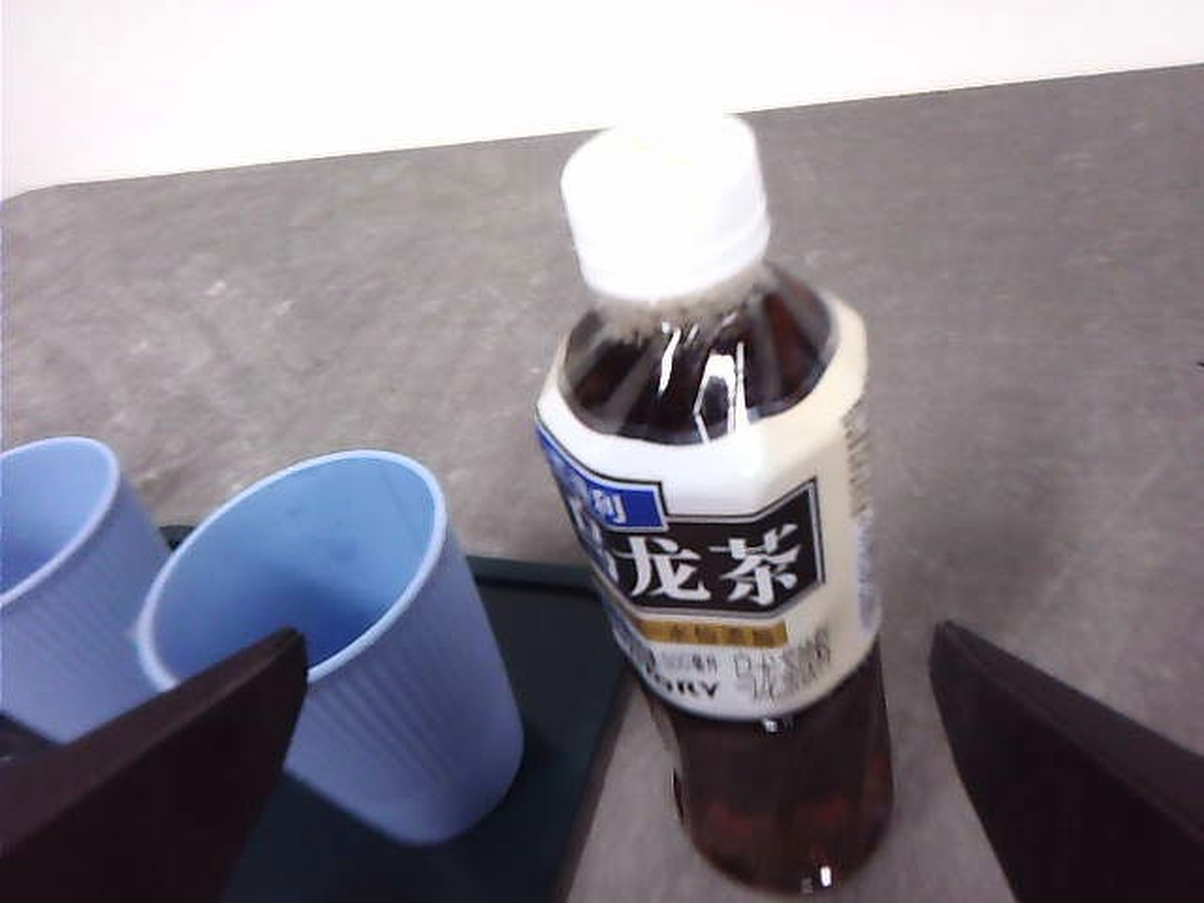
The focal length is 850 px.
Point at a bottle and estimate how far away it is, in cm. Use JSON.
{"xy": [700, 427], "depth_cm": 13.3}
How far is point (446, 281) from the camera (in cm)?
54.8
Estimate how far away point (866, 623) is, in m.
0.173
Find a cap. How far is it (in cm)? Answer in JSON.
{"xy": [663, 196], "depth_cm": 11.7}
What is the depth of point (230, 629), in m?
0.246
